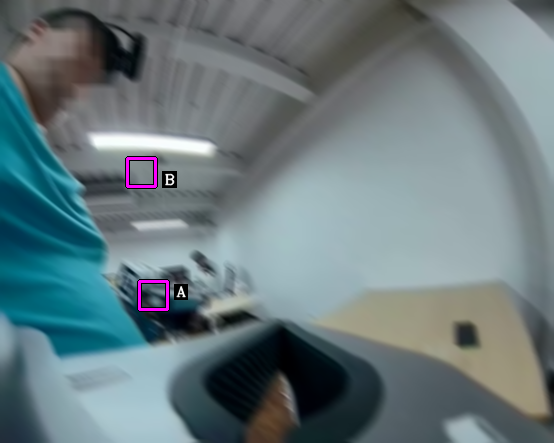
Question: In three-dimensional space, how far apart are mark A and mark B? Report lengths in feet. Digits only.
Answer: 11.1

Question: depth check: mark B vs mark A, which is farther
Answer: mark B

